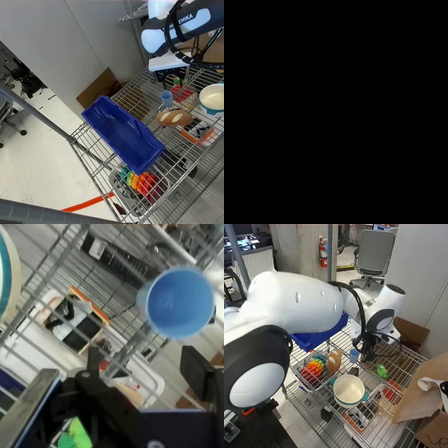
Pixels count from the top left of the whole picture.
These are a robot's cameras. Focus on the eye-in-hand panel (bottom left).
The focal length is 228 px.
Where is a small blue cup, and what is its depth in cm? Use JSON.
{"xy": [181, 304], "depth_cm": 18.7}
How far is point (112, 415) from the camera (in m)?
0.08
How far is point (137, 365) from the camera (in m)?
0.67
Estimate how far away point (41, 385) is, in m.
0.11
